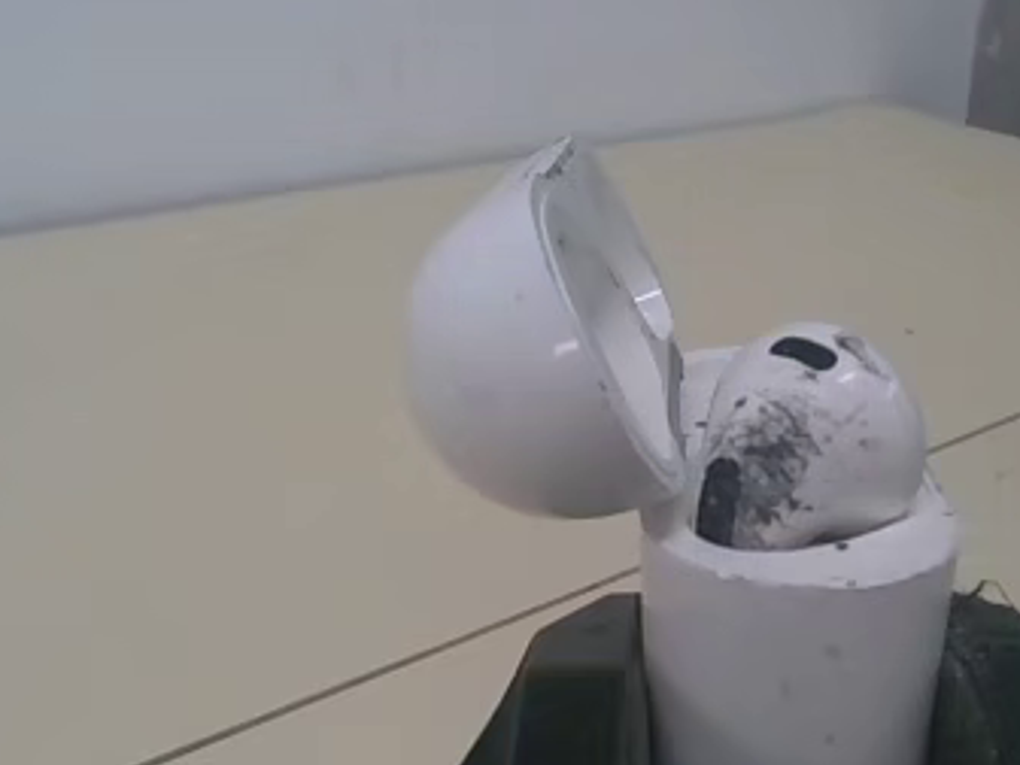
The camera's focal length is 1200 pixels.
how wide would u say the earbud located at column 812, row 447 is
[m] ~0.013 m
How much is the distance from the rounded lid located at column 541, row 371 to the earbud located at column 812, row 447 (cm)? ~1.7 cm
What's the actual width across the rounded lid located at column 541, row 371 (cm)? ~1.7 cm
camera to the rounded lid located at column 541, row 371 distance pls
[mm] ~66 mm
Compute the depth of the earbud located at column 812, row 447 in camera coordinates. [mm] ~71 mm
